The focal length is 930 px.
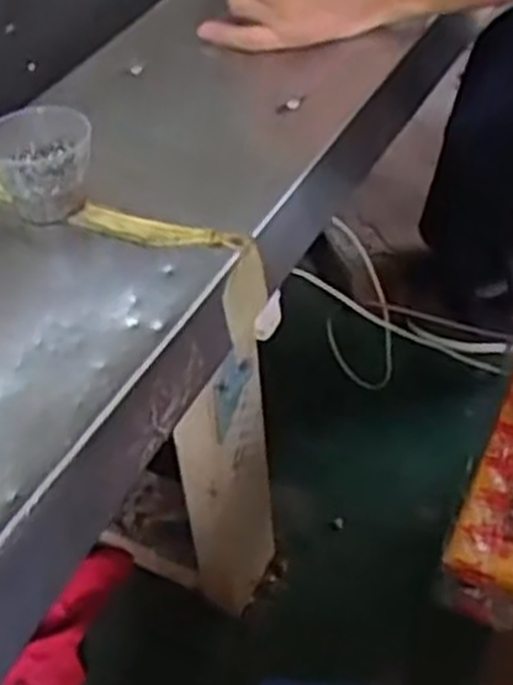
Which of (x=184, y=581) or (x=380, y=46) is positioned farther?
(x=184, y=581)

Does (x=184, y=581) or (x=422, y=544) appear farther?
(x=422, y=544)

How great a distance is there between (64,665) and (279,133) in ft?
2.213

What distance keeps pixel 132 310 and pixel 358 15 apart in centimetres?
33.2

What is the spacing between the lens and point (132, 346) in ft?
1.553

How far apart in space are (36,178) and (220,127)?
0.729ft

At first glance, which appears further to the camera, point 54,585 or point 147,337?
point 147,337

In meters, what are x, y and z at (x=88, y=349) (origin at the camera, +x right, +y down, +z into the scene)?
(-0.085, 0.004, 0.471)

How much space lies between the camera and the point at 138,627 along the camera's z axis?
113.2 cm

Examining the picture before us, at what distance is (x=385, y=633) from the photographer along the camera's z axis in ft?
3.922

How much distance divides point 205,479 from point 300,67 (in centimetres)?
41.5

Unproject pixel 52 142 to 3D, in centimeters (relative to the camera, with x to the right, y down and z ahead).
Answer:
(-12.4, -12.1, 55.4)

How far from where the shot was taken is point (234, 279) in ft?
1.703

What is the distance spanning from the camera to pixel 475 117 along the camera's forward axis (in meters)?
1.086

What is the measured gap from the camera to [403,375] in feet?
4.206

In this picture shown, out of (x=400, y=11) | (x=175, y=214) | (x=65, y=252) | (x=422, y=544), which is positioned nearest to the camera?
(x=65, y=252)

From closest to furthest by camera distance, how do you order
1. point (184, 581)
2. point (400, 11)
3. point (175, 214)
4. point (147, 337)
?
point (147, 337) < point (400, 11) < point (175, 214) < point (184, 581)

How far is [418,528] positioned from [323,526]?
0.131 metres

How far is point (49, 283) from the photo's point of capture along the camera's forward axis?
0.522m

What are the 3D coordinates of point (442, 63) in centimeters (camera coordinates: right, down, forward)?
(14.7, -22.0, 72.8)

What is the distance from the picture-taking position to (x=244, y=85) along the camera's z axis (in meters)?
0.708

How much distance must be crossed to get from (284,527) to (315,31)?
690 mm

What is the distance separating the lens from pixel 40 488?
411mm
